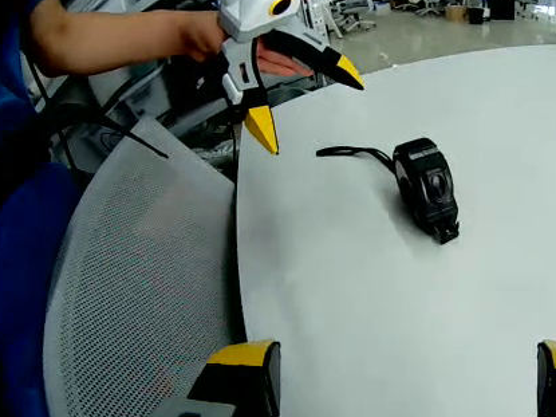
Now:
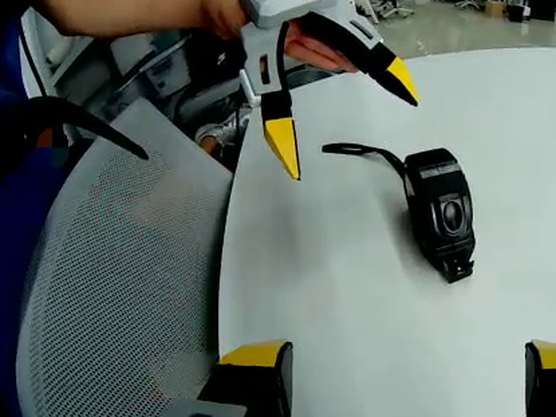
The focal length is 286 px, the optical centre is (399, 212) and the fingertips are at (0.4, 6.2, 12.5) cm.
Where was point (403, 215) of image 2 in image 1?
[396, 197]
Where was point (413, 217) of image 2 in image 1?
[405, 197]
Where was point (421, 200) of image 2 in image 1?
[412, 178]
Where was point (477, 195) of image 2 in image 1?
[455, 175]
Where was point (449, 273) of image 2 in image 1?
[440, 236]
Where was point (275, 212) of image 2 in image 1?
[278, 209]
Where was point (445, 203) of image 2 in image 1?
[431, 176]
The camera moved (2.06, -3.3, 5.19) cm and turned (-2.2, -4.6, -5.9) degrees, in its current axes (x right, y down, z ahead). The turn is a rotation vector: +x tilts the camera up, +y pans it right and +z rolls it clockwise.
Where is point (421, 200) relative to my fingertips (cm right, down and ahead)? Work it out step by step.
Same point in image 1: (412, 178)
Lens distortion: small
With the camera's turn undone = (412, 178) rotated by (2.2, 4.6, 5.9) degrees = (439, 169)
Parallax in y = 169 − 200 = -31 px
Pixels from centre = 169 − 212 = -43 px
Depth = (focal length × move down − pixels from centre × move ahead) ÷ parallax = (286 × (-3.3) − (-43) × 5.19) ÷ (-31) = (-943.8 − (-223.17)) ÷ (-31) = -720.63 ÷ (-31) = 23.2 cm
Right of the camera = (x − centre x) × depth ÷ focal length = (421 − 399) × 23.2 ÷ 286 = 1.8 cm
Down from the camera = (y − centre y) × depth ÷ focal length = (200 − 212) × 23.2 ÷ 286 = -1.0 cm
Offset = (right, down, depth) − fingertips = (1.8, -1.0, 23.2) − (0.4, 6.2, 12.5) = (1.4, -7.2, 10.7) cm
Between the fingers? no
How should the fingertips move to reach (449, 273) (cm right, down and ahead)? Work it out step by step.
Same point in image 1: (440, 236)
Lens distortion: small
With the camera's turn undone = (440, 236) rotated by (2.2, 4.6, 5.9) degrees = (461, 231)
Parallax in y = 231 − 273 = -42 px
Pixels from centre = 231 − 212 = 19 px
Depth = (focal length × move down − pixels from centre × move ahead) ÷ parallax = (286 × (-3.3) − 19 × 5.19) ÷ (-42) = (-943.8 − 98.61) ÷ (-42) = -1042.41 ÷ (-42) = 24.8 cm
Right of the camera ≈ 4.5 cm
Down from the camera ≈ 5.5 cm
Offset = (right, down, depth) − fingertips = (4.5, 5.5, 24.8) − (0.4, 6.2, 12.5) = (4.1, -0.7, 12.3) cm
Between the fingers? no
